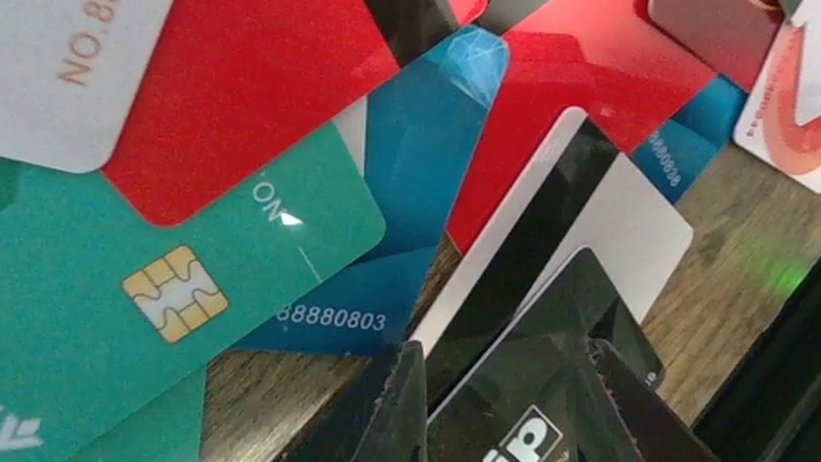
[INFO] gap fingertips the teal card at (151, 451): 2 inches
